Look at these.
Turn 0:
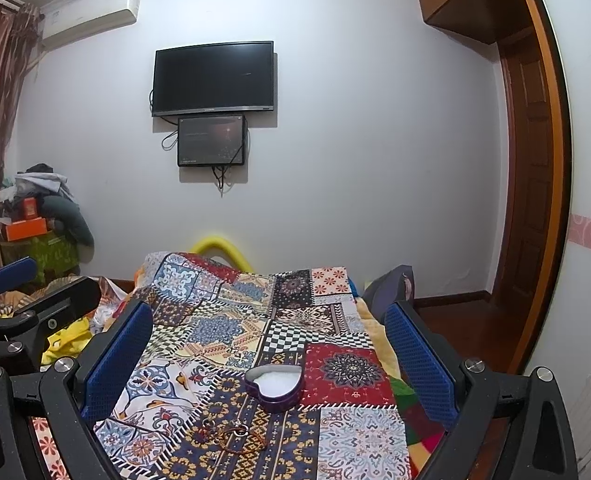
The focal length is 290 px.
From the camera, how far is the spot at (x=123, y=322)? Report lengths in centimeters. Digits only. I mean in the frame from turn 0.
9
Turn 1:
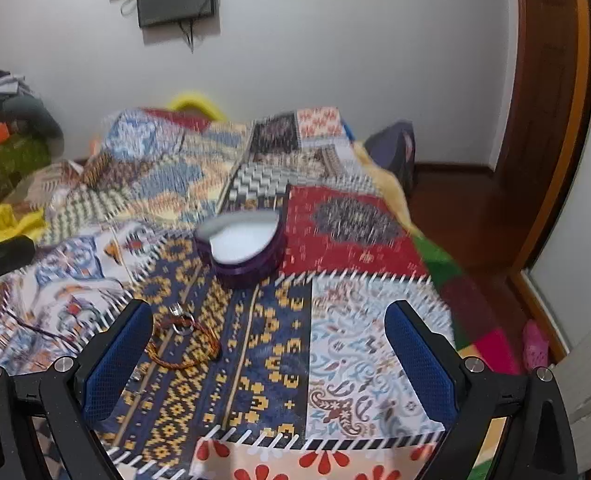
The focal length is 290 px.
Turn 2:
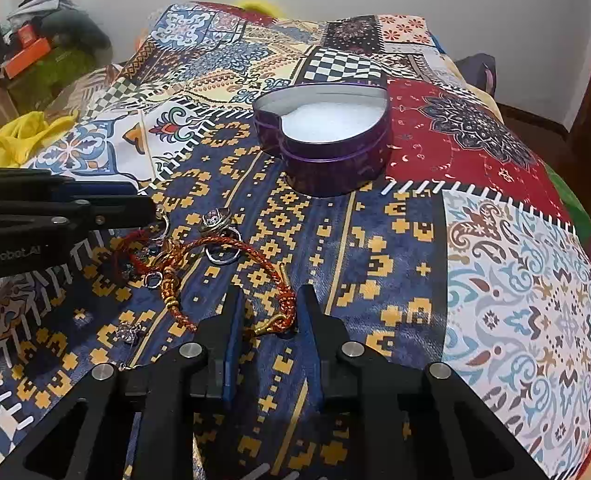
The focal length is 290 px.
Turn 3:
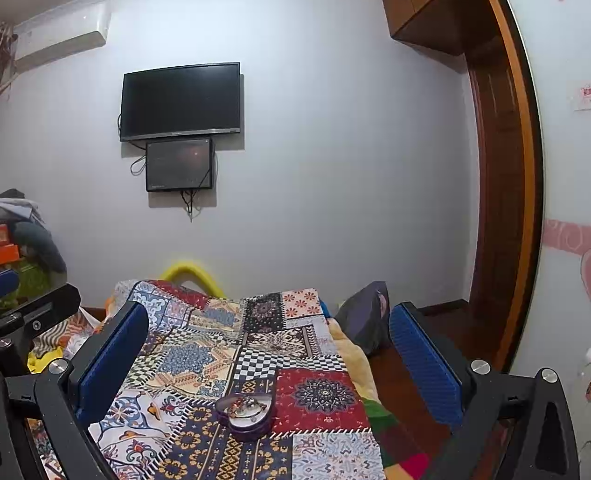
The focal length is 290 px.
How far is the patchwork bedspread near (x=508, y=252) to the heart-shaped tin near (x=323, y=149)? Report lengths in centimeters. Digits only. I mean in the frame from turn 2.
11
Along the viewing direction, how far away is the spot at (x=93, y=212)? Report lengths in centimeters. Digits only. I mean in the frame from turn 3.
147
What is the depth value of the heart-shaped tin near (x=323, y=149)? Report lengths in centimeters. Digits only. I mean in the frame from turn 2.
14
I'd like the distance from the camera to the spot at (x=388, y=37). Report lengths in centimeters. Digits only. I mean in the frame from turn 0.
146
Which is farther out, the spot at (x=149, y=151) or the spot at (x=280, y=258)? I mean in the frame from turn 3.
spot at (x=280, y=258)
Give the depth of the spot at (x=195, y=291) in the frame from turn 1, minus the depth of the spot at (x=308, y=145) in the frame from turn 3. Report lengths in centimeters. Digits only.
-136
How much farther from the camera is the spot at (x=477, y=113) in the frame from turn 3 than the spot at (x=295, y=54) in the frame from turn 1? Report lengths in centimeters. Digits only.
44
